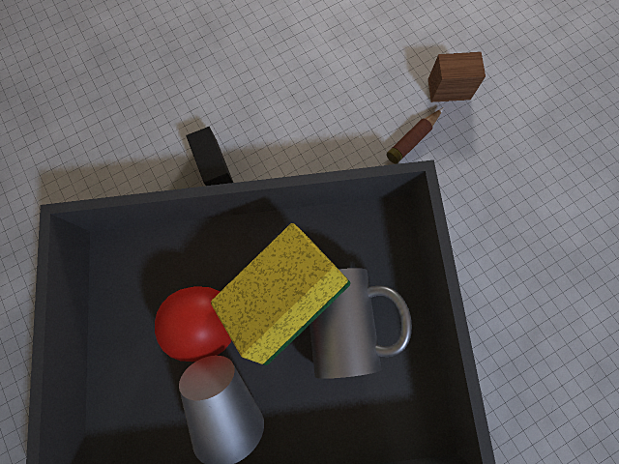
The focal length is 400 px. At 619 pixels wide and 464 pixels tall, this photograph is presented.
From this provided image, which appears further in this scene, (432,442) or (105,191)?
(105,191)

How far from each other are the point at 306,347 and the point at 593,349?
30.7 cm

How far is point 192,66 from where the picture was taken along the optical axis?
0.530 metres

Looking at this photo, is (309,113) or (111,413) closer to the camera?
(111,413)

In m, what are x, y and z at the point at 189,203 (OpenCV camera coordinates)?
(-0.125, -0.030, 0.421)

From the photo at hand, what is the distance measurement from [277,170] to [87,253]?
0.784 feet

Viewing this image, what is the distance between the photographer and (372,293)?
0.399 meters

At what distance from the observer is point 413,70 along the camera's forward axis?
0.520 meters

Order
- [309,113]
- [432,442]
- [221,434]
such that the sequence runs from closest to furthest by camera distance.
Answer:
[221,434], [432,442], [309,113]

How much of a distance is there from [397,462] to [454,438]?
0.205 feet

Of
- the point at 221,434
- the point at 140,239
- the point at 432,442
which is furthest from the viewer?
the point at 140,239

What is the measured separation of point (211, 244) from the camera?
46.8 cm

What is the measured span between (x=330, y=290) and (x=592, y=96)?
0.431 metres

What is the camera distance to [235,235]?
0.469 m

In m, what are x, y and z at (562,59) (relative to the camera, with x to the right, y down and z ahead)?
(0.324, -0.221, 0.518)

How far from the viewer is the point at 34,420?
35.8 centimetres

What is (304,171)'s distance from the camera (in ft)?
1.607

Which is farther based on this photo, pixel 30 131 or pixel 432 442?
pixel 30 131

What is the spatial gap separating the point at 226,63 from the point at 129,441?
45.8 centimetres

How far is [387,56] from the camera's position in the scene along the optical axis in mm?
526

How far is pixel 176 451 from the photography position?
415 millimetres

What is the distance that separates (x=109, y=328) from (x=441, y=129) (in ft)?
1.483

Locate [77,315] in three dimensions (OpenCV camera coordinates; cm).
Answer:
(-24.7, 8.9, 43.2)
